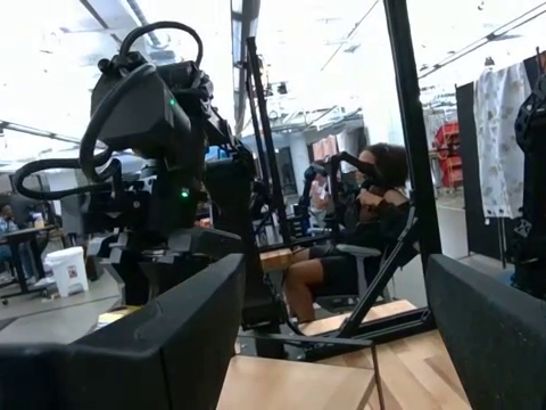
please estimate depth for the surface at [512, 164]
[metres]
2.928 metres

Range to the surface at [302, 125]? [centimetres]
508.6 centimetres

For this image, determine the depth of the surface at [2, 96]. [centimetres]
492.4 centimetres

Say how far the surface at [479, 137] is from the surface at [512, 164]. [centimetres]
56.8 centimetres

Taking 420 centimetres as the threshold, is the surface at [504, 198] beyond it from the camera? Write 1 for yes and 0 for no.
0

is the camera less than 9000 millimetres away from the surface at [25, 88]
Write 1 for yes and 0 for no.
1

